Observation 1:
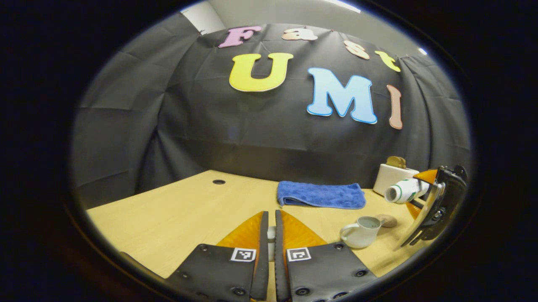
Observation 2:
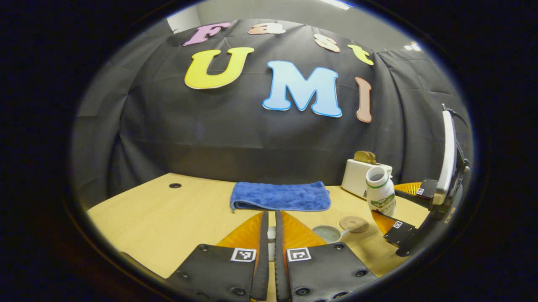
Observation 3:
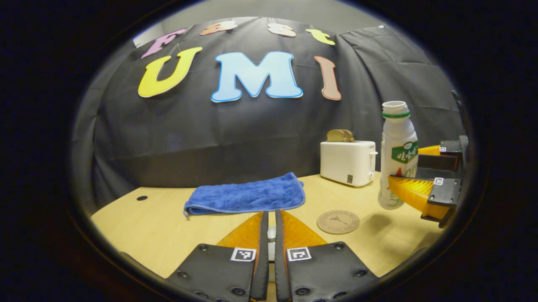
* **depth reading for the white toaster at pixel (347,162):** 13.4 inches
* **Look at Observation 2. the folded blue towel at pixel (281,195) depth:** 15.0 inches
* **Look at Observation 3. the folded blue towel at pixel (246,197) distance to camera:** 12.0 inches
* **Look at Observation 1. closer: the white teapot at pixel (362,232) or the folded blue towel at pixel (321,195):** The white teapot
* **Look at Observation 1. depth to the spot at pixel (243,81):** 20.6 inches
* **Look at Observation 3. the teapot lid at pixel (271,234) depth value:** 3.5 inches
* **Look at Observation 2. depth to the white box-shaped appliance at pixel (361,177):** 15.8 inches
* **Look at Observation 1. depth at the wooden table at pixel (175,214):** 8.3 inches
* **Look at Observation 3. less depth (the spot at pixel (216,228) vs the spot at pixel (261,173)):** The spot at pixel (216,228)
